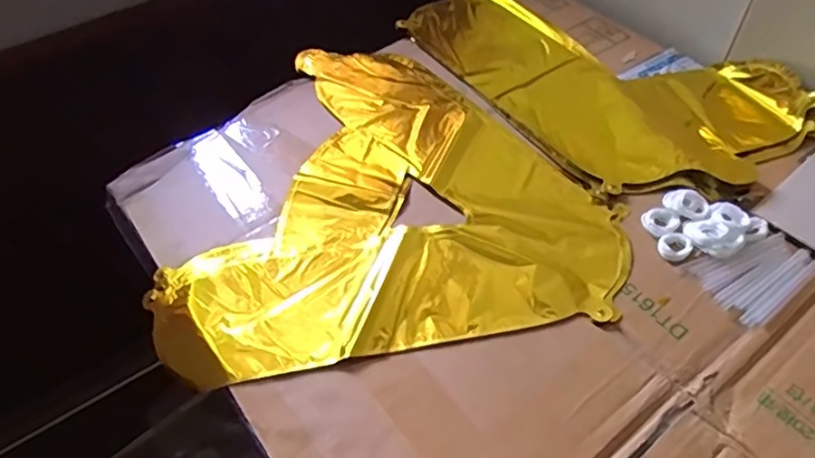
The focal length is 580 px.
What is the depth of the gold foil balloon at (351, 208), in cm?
52.4
